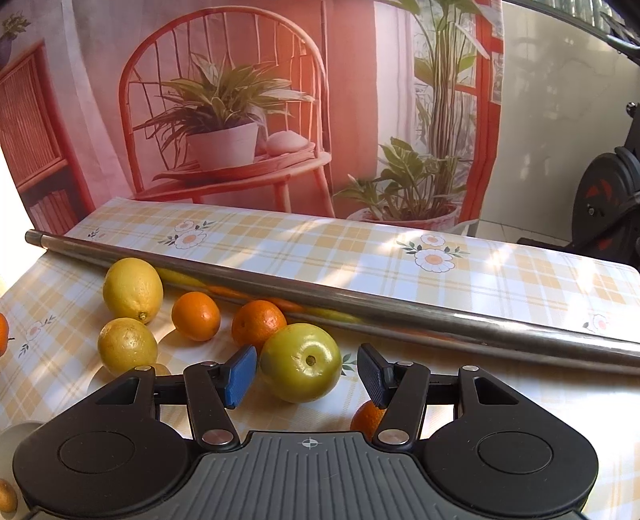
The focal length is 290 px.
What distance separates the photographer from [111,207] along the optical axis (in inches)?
18.49

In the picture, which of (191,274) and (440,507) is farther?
(191,274)

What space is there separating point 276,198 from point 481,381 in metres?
0.598

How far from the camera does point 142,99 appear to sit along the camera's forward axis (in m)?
0.423

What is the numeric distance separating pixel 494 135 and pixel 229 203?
2.328 ft

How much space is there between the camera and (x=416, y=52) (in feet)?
1.536

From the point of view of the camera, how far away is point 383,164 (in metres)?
0.645

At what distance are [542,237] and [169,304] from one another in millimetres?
1419

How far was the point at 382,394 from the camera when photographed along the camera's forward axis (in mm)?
98

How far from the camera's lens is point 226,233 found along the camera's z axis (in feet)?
1.093

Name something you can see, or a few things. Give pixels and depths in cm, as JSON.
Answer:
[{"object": "green apple", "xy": [301, 362], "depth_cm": 15.4}, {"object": "checked tablecloth", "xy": [360, 248], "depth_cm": 28.7}, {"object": "long steel tube", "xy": [360, 308], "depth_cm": 19.4}, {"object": "small orange", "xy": [366, 418], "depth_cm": 13.7}]

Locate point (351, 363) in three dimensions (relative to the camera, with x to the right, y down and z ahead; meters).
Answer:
(0.030, 0.055, 0.193)

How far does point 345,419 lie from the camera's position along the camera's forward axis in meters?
0.163

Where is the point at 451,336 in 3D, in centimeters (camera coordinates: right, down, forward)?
(9.4, 3.7, 17.6)

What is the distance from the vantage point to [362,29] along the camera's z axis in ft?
1.384

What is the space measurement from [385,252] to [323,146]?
0.402m

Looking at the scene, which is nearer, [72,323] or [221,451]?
[221,451]

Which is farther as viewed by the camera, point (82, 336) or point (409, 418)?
point (82, 336)
